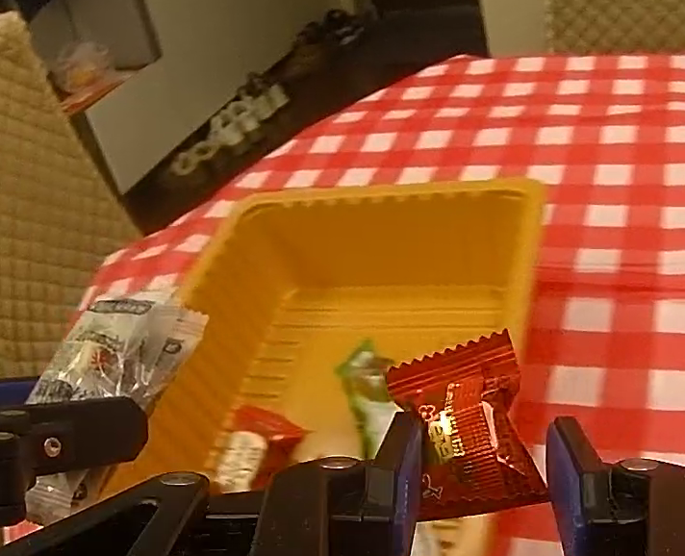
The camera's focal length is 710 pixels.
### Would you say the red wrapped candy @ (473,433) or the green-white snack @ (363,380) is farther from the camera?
green-white snack

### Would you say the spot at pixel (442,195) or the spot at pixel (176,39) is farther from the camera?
spot at pixel (176,39)

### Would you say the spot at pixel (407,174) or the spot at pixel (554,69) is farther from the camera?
spot at pixel (554,69)

